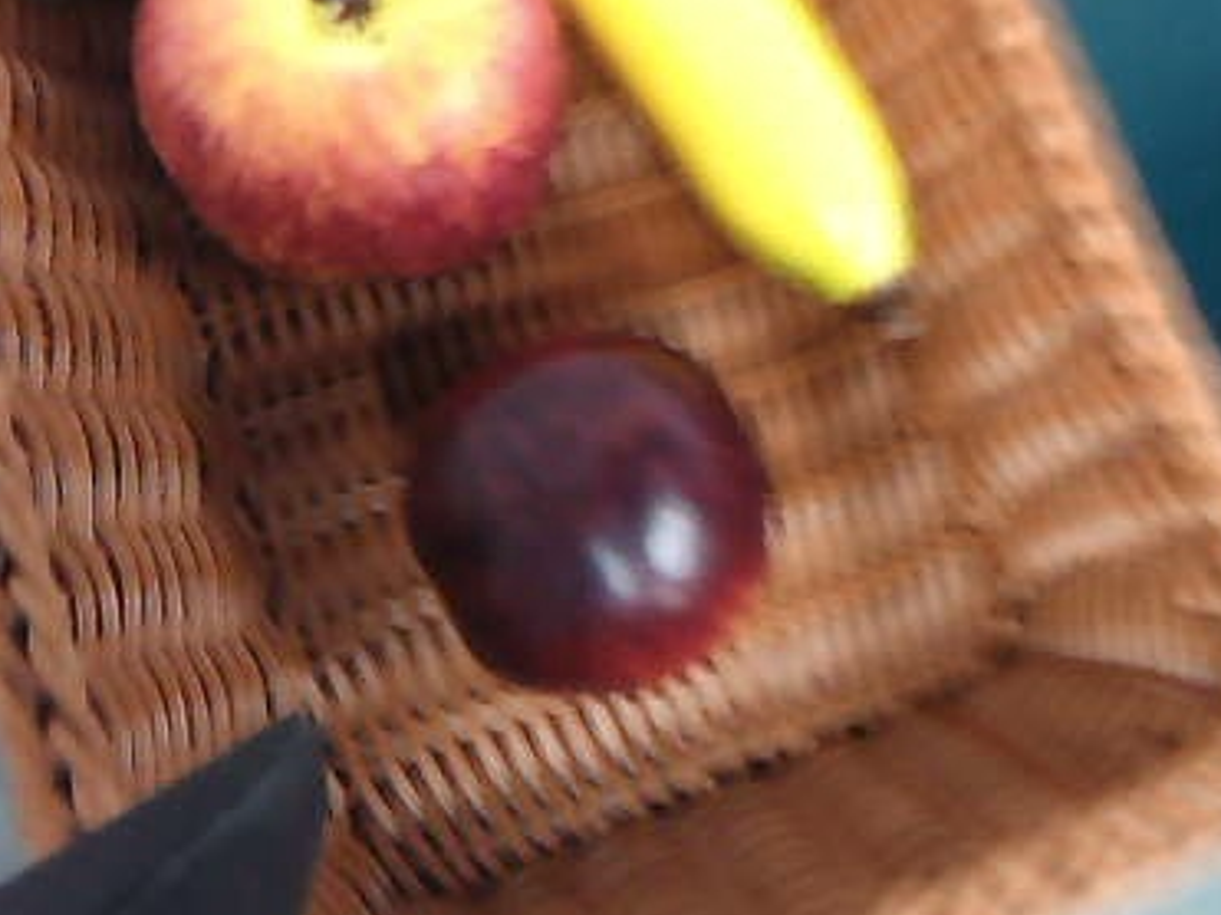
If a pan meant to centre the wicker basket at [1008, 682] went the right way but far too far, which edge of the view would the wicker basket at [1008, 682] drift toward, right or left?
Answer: left
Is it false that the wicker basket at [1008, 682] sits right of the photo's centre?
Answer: no
